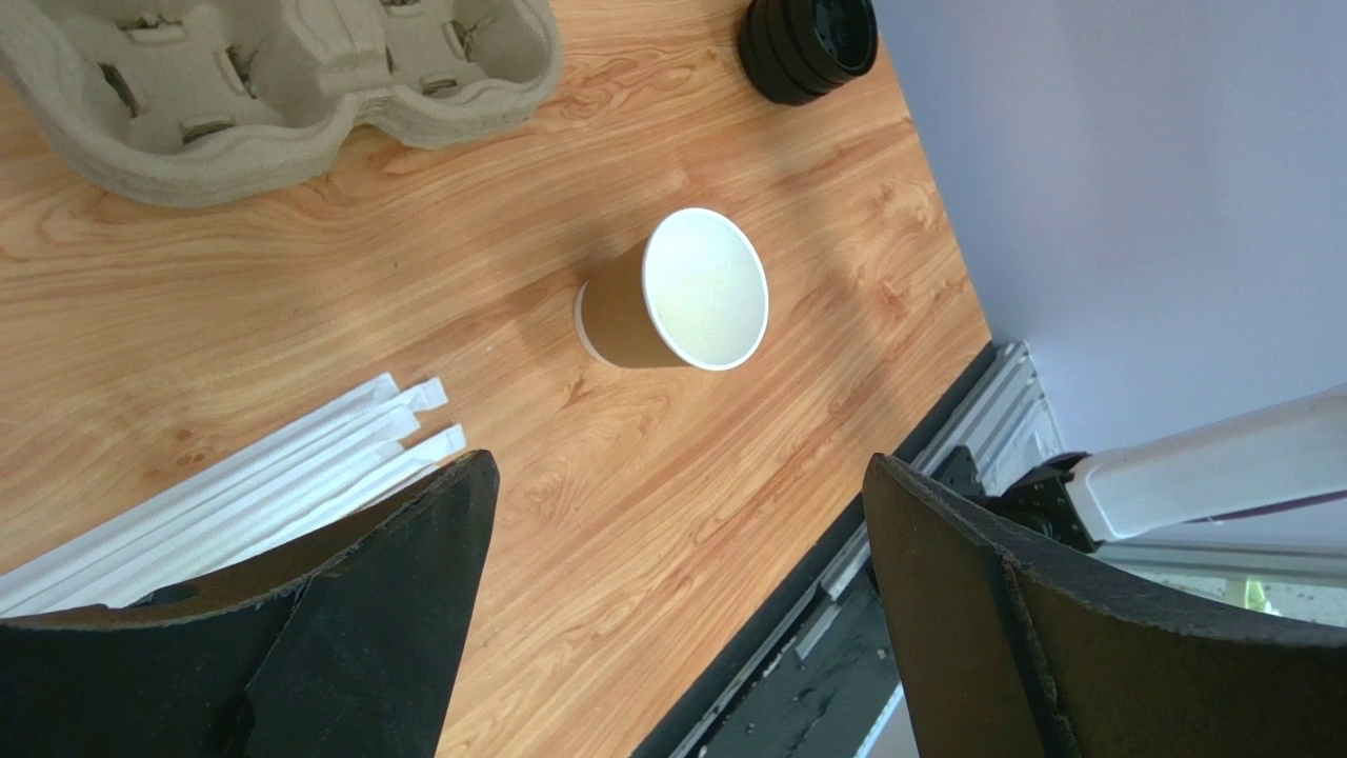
Please check if the tan paper cup at (680, 280)'s width goes beyond 20 cm.
no
How far does the camera sit from the tan paper cup at (680, 280)? (Unit: centimetres)
~42.5 cm
